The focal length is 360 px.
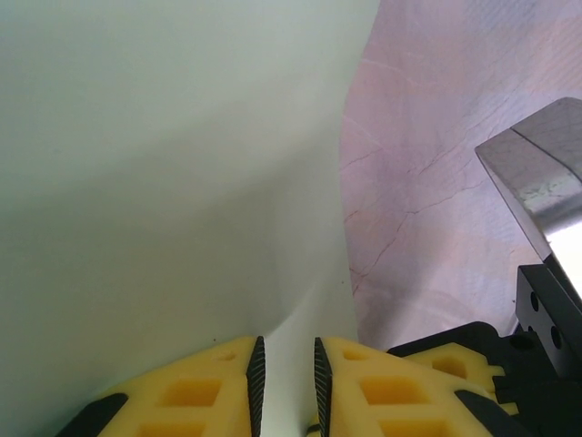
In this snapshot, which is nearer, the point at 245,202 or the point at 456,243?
the point at 245,202

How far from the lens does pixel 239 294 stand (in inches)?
3.47

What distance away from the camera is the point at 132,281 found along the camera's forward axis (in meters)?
0.068

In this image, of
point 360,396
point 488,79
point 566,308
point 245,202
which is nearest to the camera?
point 360,396

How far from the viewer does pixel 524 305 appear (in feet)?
0.413

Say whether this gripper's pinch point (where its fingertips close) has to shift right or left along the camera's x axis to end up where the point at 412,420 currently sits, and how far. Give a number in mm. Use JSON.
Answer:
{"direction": "right", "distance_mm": 19}

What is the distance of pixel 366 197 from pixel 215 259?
61 millimetres

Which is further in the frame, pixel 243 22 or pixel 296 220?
pixel 296 220

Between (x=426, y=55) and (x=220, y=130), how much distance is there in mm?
96

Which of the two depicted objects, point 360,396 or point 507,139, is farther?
point 507,139

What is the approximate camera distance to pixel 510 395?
0.095 meters

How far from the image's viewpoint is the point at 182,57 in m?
0.066

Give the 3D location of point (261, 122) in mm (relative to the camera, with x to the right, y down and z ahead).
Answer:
(-6, -22, 83)

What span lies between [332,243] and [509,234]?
23.6 centimetres

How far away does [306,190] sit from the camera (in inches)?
3.88

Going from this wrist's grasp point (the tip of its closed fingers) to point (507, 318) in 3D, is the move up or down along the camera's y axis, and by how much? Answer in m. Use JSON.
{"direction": "down", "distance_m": 0.062}

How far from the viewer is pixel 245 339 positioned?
0.085 meters

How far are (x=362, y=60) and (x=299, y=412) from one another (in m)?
0.114

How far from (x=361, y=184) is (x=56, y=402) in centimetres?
9.6

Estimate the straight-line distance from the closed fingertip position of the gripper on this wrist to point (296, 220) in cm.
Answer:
3.5

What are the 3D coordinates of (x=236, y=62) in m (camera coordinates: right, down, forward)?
(-0.010, -0.033, 0.075)

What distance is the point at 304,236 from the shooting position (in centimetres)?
10.2

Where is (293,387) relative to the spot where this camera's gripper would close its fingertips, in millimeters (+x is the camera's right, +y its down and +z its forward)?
(2, 18, 20)

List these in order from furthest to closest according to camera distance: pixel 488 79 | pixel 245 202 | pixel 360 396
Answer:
pixel 488 79 → pixel 245 202 → pixel 360 396

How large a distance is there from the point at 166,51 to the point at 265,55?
0.024 m

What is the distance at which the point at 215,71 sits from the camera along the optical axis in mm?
72

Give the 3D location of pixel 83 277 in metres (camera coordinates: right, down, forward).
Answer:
(-0.035, 0.010, 0.061)
